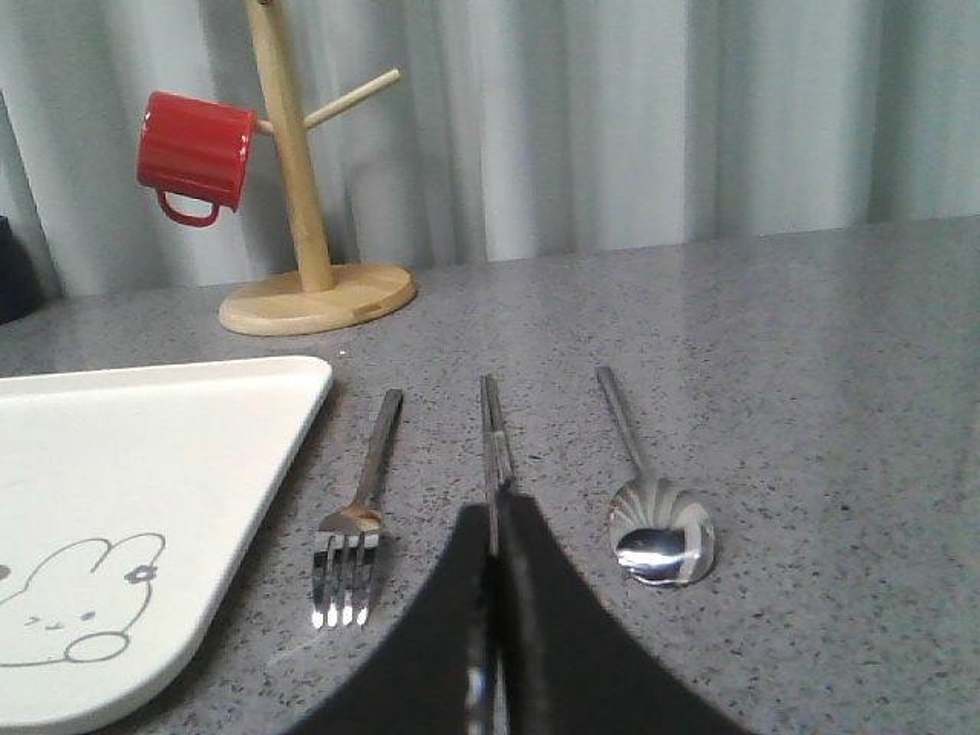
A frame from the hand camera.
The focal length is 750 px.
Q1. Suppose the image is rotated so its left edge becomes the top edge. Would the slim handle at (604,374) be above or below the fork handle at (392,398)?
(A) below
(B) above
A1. A

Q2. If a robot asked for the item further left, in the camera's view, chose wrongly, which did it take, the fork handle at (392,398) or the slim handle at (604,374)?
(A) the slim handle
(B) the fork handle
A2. A

